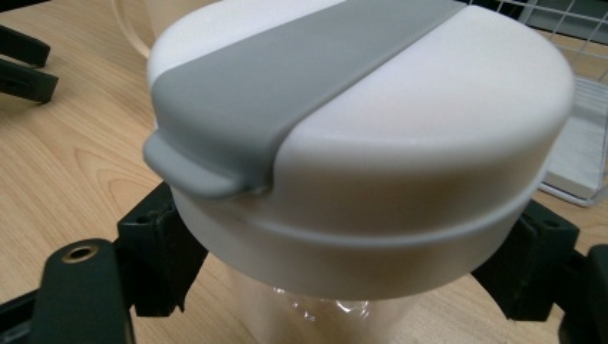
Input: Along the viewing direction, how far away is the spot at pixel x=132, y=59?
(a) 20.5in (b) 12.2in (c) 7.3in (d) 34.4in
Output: b
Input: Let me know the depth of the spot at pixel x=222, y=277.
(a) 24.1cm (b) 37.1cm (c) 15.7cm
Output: c
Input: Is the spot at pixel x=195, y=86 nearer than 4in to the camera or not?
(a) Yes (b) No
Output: a
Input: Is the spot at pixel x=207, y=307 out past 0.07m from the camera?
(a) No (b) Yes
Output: b
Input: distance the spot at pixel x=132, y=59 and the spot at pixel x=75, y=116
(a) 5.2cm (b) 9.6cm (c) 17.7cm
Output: b
